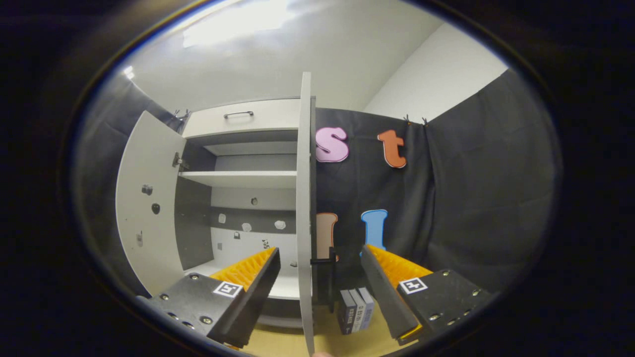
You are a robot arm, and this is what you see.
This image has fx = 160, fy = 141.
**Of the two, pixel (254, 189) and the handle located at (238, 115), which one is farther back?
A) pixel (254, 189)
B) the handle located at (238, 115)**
A)

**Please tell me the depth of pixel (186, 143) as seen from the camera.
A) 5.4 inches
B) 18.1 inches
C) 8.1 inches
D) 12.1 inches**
B)

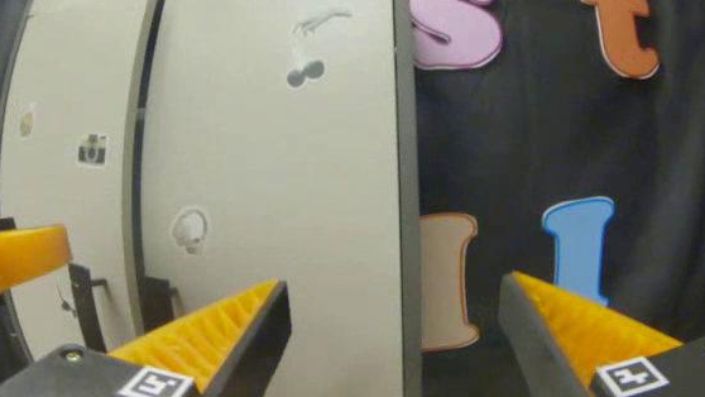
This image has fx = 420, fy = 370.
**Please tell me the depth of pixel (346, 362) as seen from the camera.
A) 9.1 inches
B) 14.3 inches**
B)

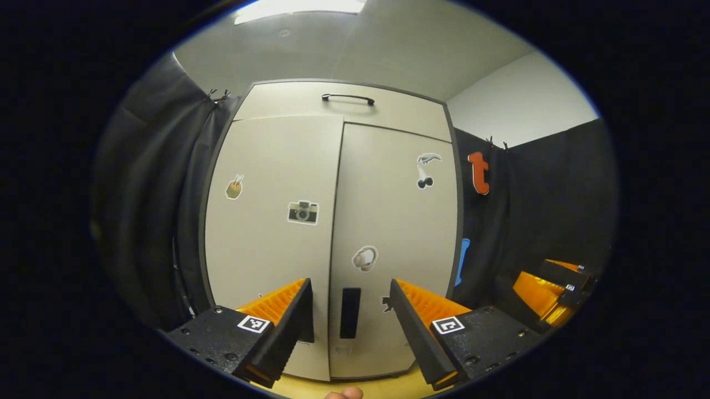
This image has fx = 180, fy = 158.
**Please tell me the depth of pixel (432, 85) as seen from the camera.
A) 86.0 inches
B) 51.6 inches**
B)

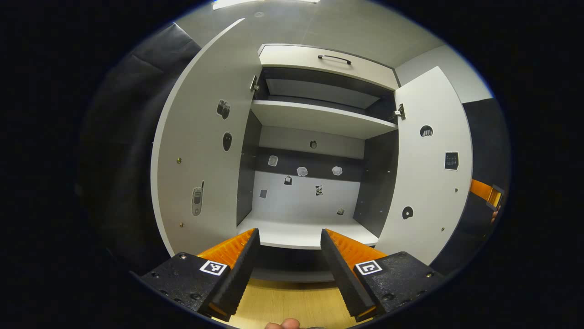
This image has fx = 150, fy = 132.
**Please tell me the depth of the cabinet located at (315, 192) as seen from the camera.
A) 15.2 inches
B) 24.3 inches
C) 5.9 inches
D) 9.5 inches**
B)

